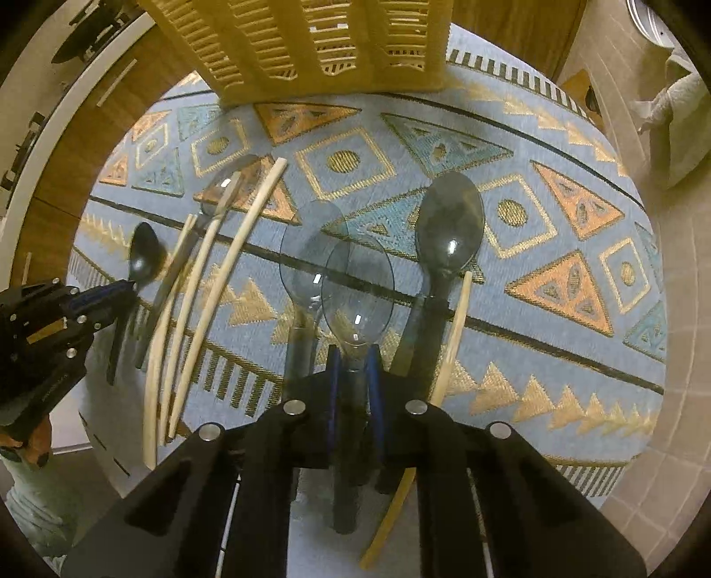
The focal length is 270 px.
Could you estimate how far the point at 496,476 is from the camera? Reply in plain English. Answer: Around 5.1 cm.
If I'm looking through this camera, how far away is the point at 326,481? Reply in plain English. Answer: 12.5 cm or so.
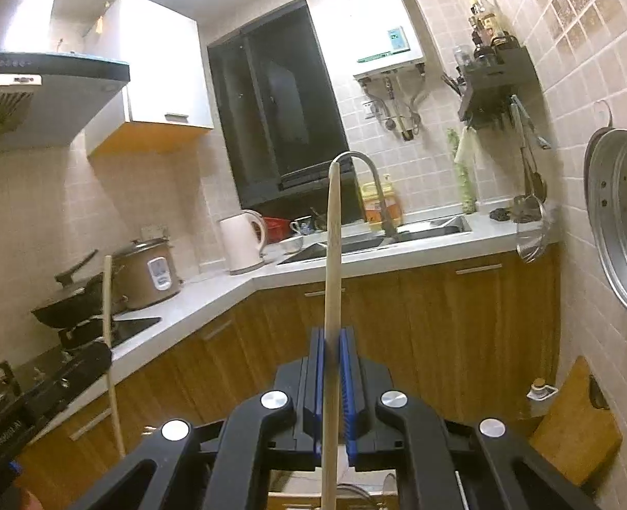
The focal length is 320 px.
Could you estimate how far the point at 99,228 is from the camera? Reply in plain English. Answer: Around 111.1 cm.
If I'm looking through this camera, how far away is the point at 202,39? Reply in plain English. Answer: 157.8 cm or so.
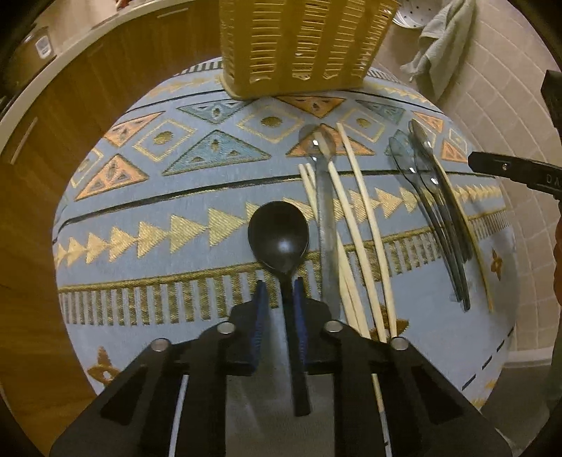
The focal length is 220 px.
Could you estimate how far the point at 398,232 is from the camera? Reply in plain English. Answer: Around 15.9 cm.
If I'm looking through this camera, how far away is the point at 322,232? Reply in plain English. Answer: 14.6 cm or so.
